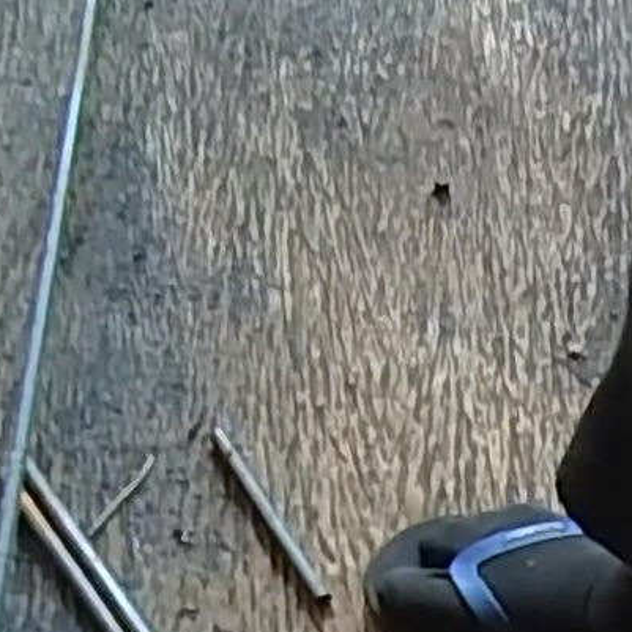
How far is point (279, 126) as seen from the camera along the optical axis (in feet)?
3.221

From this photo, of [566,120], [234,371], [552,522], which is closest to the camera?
[552,522]

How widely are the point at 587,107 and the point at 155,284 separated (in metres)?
0.380

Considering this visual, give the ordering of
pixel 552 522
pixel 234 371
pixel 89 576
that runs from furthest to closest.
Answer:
pixel 234 371
pixel 89 576
pixel 552 522

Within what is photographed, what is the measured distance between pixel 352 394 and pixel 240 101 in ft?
1.021

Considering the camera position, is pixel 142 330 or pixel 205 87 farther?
pixel 205 87

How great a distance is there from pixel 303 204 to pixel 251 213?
42mm

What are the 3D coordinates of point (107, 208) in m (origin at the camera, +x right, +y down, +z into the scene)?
(-0.164, -0.083, 0.954)

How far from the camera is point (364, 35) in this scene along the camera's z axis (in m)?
1.029

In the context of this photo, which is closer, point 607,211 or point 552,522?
point 552,522

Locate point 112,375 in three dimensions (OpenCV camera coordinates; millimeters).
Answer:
(-148, 46, 862)

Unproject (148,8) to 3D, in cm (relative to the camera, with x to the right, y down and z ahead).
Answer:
(-14.6, -27.4, 108.8)

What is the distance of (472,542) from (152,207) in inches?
15.99

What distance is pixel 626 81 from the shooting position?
3.118ft

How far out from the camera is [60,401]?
33.82 inches

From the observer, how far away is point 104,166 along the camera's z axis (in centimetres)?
98.2

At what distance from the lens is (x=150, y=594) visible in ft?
2.488

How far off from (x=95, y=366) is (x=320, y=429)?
7.12 inches

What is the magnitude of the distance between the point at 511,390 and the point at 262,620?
0.242m

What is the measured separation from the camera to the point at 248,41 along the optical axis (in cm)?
103.5

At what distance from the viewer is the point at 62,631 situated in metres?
0.755

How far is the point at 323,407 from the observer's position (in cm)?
82.2
